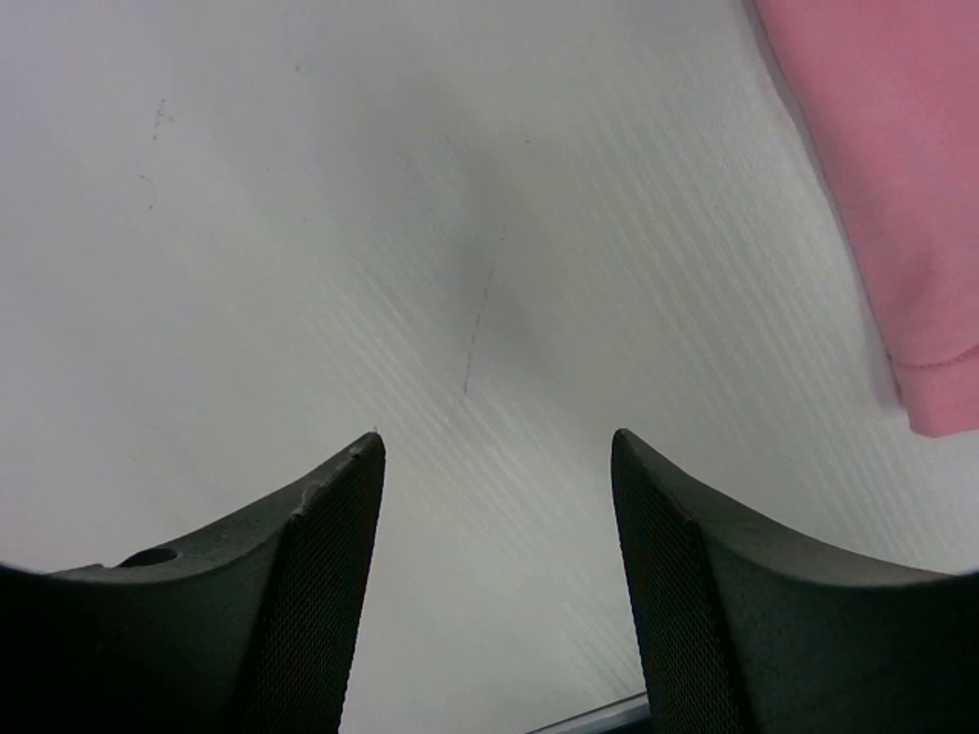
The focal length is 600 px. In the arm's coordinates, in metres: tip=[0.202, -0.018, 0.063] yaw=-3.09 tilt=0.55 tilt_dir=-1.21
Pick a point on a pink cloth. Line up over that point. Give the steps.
Pink cloth: pixel (881, 72)
Going straight down, the gripper lands at: (523, 368)
Error right in the image ≈ 0.092 m
Error up in the image ≈ 0.087 m
Image right, in the arm's axes = (cos(yaw), sin(yaw)) = (cos(-3.09), sin(-3.09)) = (-0.999, -0.052)
Image up, in the arm's axes = (-sin(yaw), cos(yaw)) = (0.052, -0.999)
Move = error right × image right + error up × image up = 0.092 × (-0.999, -0.052) + 0.087 × (0.052, -0.999) = (-0.087, -0.092) m
New position = tip + move = (0.202, -0.018) + (-0.087, -0.092) = (0.115, -0.110) m
Length of the move = √((-0.087)² + (-0.092)²) = 0.127 m
Lined up before moving (within 0.02 m)? 0.127 ≥ 0.02, so no
